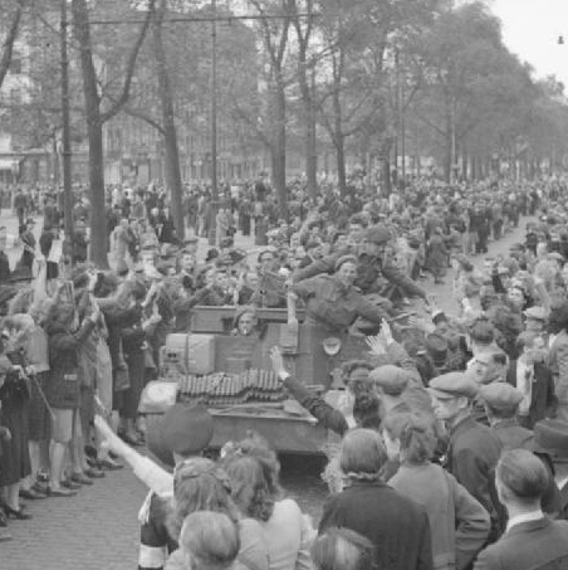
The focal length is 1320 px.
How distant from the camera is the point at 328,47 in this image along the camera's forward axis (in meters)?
51.0

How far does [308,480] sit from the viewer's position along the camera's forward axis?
12.5 metres

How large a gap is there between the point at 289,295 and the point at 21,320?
2.75 metres

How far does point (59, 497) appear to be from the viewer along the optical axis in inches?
471

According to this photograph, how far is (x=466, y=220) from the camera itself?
144 ft

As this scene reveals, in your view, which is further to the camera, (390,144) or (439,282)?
(390,144)

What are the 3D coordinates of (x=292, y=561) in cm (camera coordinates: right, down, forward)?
(4, 122, 591)

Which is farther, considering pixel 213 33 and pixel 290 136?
pixel 290 136

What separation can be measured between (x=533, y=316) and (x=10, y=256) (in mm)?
18241

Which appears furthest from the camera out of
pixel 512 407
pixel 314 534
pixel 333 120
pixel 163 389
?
pixel 333 120

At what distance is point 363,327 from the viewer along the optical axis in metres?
12.5

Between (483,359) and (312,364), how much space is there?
3.52 m

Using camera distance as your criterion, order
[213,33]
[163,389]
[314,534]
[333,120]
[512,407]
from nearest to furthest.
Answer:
[314,534]
[512,407]
[163,389]
[213,33]
[333,120]

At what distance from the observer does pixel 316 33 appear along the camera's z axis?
51.4 m

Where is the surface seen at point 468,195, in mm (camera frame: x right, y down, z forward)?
(8206, -3985, 58967)

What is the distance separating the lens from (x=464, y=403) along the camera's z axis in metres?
7.82

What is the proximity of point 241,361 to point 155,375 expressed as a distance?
7.15ft

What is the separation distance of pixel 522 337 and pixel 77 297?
414 cm

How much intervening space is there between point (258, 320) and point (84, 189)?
57783mm

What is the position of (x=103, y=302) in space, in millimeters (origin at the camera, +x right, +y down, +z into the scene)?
(-1839, 180, 13425)

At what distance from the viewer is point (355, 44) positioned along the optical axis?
167ft

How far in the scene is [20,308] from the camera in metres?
12.5

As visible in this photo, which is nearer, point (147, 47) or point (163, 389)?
point (163, 389)
